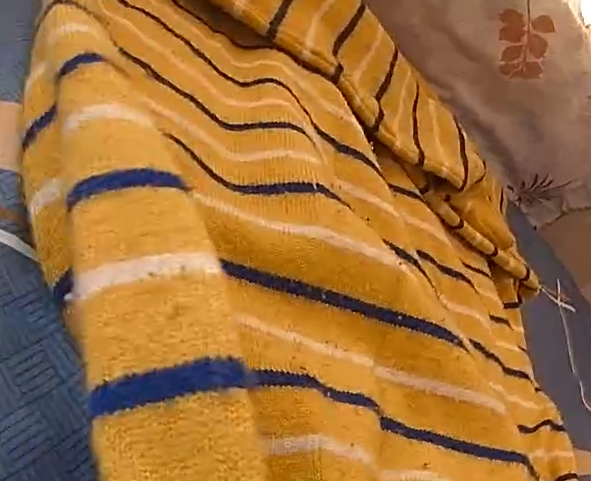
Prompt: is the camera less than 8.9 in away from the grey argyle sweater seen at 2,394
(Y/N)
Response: not in this picture

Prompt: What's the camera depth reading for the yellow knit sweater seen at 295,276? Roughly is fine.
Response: around 7 in

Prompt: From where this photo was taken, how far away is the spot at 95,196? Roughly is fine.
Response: around 4 in

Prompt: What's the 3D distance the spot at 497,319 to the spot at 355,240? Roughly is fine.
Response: around 8 in

